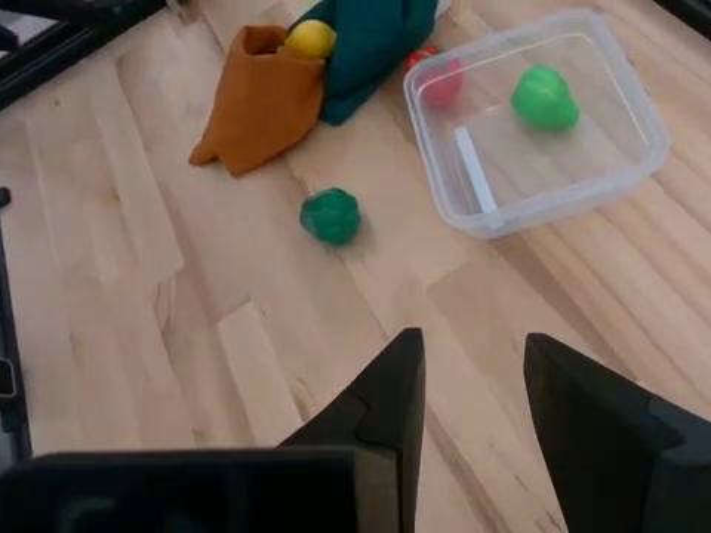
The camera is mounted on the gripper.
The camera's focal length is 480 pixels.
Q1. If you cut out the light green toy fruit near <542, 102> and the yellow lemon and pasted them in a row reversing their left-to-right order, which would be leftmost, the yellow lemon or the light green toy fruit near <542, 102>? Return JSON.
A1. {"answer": "the light green toy fruit"}

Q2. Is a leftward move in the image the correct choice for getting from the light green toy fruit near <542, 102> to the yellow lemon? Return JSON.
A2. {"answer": "yes"}

